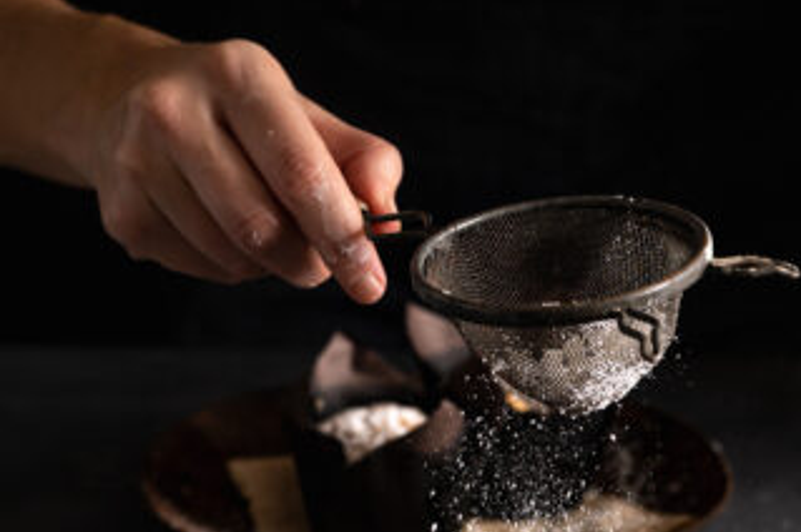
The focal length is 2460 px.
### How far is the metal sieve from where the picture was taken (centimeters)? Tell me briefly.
The camera is separated from the metal sieve by 72.7 cm.

